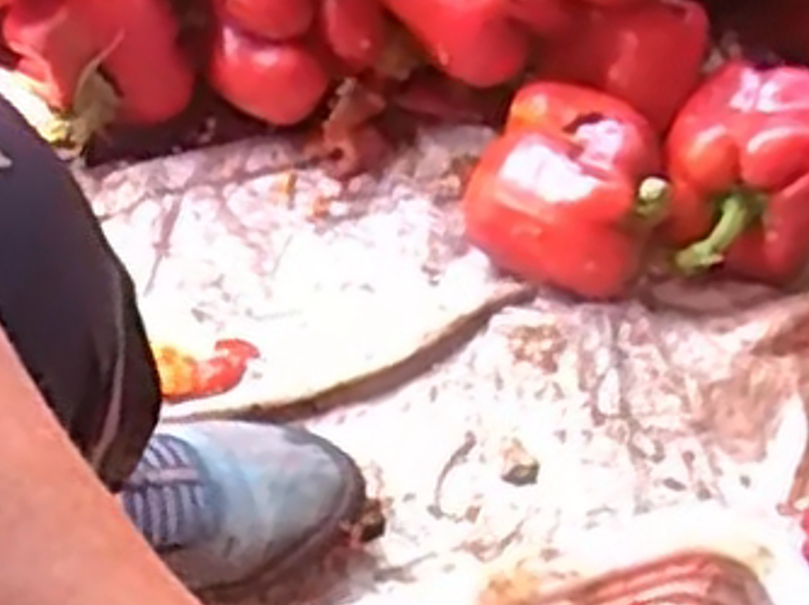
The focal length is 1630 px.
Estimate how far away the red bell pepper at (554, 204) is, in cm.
88.2
